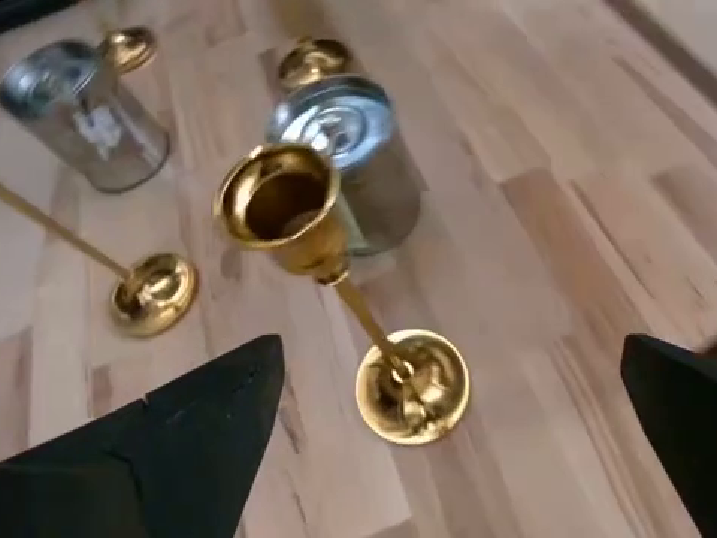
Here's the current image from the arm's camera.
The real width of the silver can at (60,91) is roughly 7.1 centimetres.
